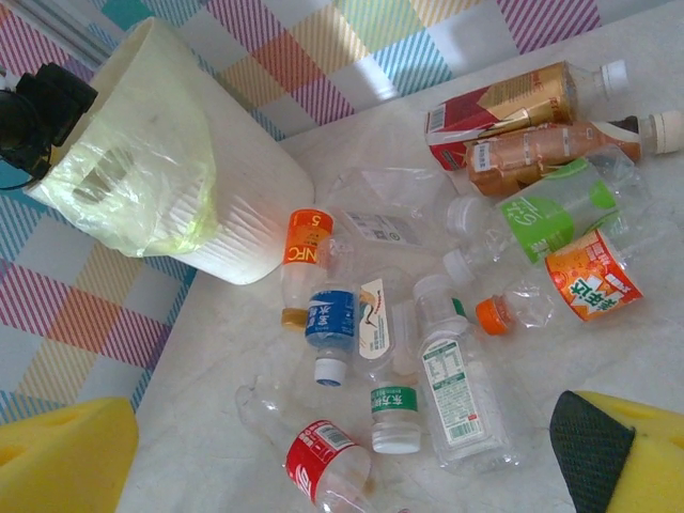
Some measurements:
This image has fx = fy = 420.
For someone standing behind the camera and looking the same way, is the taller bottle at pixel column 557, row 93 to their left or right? right
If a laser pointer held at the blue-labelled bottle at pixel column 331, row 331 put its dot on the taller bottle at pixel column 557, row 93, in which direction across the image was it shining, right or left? right
